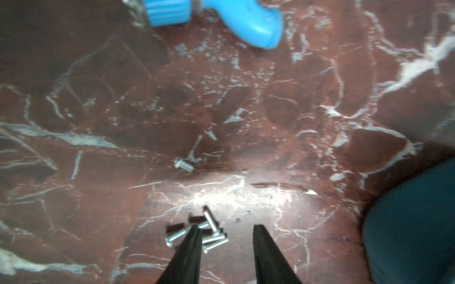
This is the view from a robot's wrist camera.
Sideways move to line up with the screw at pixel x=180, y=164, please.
Left: 0.036 metres
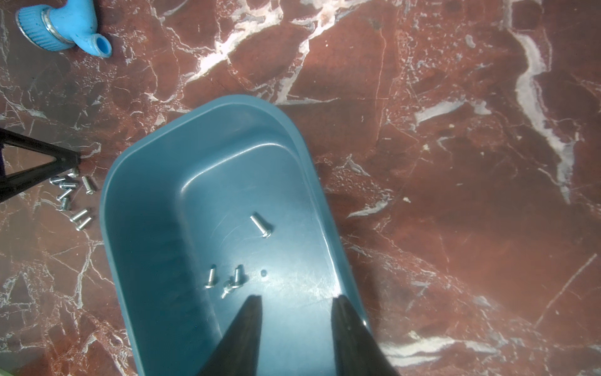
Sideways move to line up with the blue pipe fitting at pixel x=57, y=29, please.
Left: 0.254 metres
